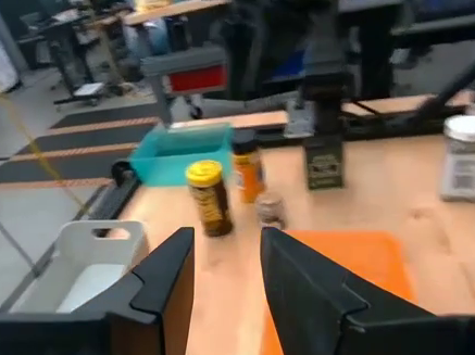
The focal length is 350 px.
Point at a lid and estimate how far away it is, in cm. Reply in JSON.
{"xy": [466, 128], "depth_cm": 42.5}
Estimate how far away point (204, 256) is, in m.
0.496
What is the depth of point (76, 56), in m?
4.353
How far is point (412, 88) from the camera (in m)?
2.258
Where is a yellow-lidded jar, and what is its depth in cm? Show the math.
Pixel: (205, 170)
Opposite edges: (202, 160), (216, 236)
Size in pixels = √((216 − 202)² + (236 − 160)²) = 77 px
Real size ≈ 11.4 cm
Distance = focal length × real size / size in pixels = 350 × 11.4 / 77 = 51.8 cm
